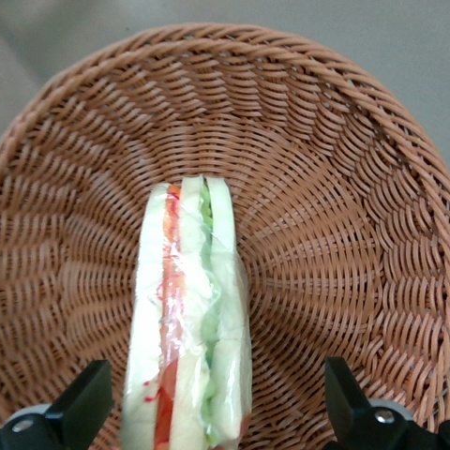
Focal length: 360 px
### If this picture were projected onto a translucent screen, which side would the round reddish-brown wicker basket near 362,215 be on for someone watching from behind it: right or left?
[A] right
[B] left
B

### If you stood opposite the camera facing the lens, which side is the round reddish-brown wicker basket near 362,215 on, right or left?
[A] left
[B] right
A

